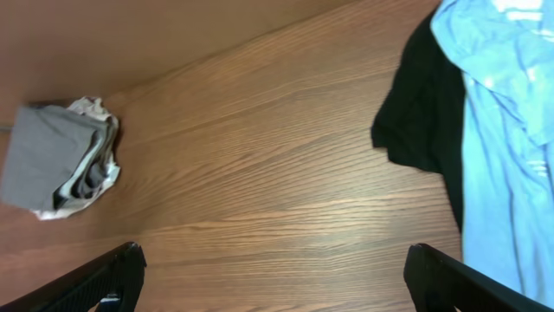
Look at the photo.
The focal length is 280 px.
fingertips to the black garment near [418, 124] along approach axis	357 mm
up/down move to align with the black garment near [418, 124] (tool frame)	70 mm down
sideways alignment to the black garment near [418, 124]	228 mm to the right
